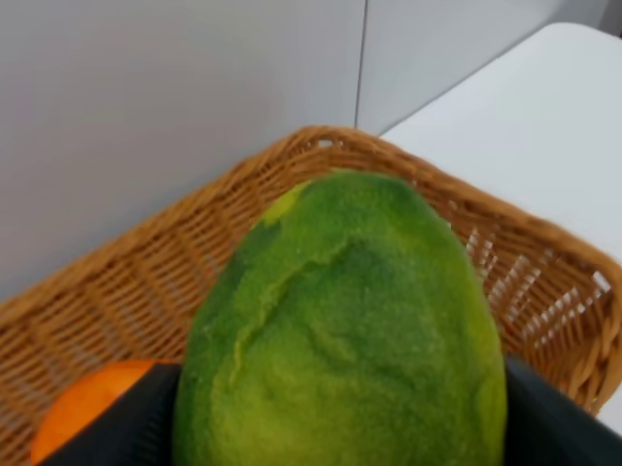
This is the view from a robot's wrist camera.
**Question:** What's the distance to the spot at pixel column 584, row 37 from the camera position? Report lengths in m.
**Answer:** 0.503 m.

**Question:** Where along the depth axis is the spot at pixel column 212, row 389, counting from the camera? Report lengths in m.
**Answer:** 0.089 m.

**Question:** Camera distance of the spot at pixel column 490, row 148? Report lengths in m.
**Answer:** 0.405 m.

